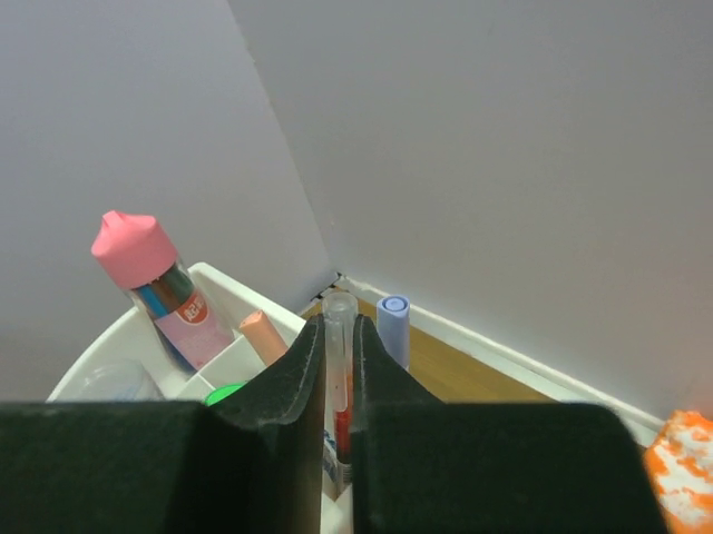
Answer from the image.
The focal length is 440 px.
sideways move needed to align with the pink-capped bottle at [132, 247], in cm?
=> Left 12.9 cm
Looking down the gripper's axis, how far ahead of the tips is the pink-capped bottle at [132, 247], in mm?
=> 97 mm
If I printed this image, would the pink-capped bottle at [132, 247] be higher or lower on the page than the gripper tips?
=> Higher
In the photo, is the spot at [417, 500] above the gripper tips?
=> No
